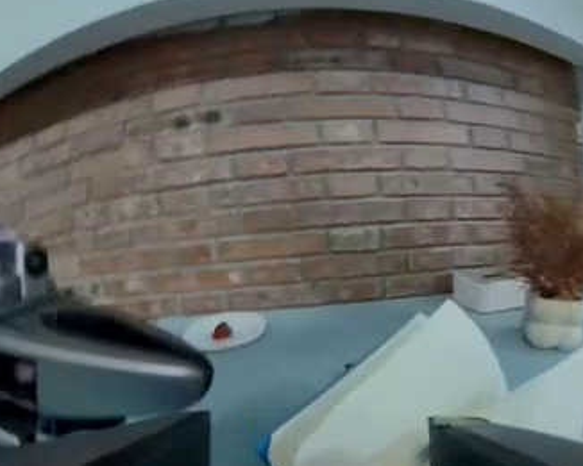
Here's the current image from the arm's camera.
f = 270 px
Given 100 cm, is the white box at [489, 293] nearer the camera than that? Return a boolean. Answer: True
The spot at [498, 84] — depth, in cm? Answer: About 56.4 cm.
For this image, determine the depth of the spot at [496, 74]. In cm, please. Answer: About 56.3 cm.
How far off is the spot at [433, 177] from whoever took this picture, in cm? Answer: About 57.6 cm.
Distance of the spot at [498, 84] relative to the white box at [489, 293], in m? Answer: About 0.547 m.
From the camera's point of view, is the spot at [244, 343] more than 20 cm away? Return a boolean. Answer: True
